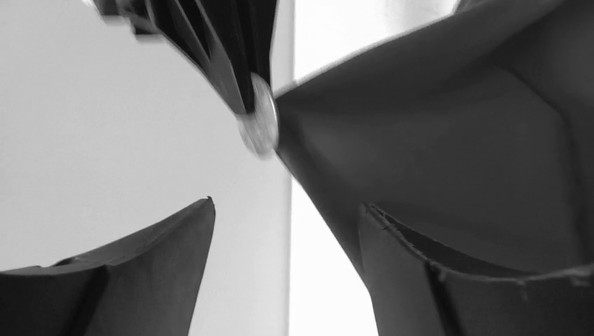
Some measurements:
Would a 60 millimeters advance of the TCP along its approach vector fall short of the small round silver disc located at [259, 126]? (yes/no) No
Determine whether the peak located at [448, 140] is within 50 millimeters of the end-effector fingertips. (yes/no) No
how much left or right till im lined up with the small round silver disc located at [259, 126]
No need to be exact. From here, 14 millimeters to the left.
